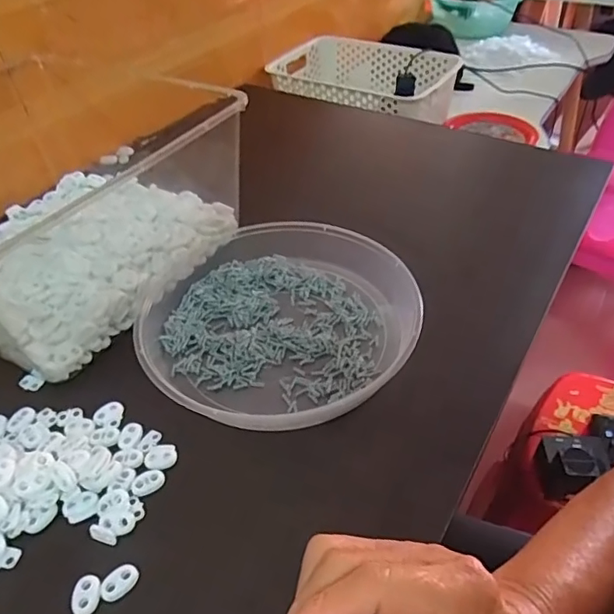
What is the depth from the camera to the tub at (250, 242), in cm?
45.7
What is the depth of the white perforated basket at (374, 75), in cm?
94.7
